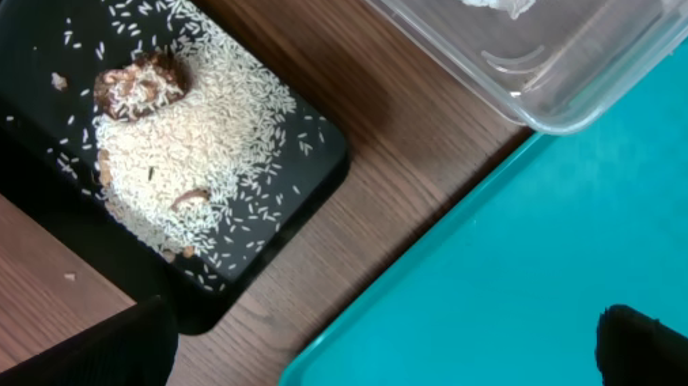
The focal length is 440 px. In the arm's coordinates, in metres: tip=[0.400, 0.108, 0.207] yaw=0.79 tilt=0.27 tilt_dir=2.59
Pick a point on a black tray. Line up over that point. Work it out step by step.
Black tray: at (11, 36)
Where the gripper would land: (407, 154)
Error right in the picture ~ -0.282 m
Error up in the picture ~ 0.080 m
Picture right, in the arm's axes = (cos(yaw), sin(yaw)) = (cos(0.79), sin(0.79)) = (0.704, 0.710)
Picture up, in the arm's axes = (-sin(yaw), cos(yaw)) = (-0.710, 0.704)
Move = error right * picture right + error up * picture up = -0.282 * (0.704, 0.710) + 0.080 * (-0.710, 0.704) = (-0.255, -0.144) m
Goal = tip + move = (0.400, 0.108) + (-0.255, -0.144) = (0.145, -0.036) m
Length of the move = sqrt((-0.255)**2 + (-0.144)**2) = 0.293 m
Lined up to begin with (within 0.02 m)? 0.293 >= 0.02, so no
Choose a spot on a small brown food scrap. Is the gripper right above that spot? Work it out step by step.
Small brown food scrap: at (138, 89)
Where the gripper would land: (407, 154)
Error right in the picture ~ -0.174 m
Error up in the picture ~ 0.044 m
Picture right, in the arm's axes = (cos(yaw), sin(yaw)) = (cos(0.79), sin(0.79)) = (0.704, 0.710)
Picture up, in the arm's axes = (-sin(yaw), cos(yaw)) = (-0.710, 0.704)
Move = error right * picture right + error up * picture up = -0.174 * (0.704, 0.710) + 0.044 * (-0.710, 0.704) = (-0.154, -0.093) m
Goal = tip + move = (0.400, 0.108) + (-0.154, -0.093) = (0.246, 0.015) m
Length of the move = sqrt((-0.154)**2 + (-0.093)**2) = 0.180 m
Lined up (within 0.02 m)? 0.180 >= 0.02, so no
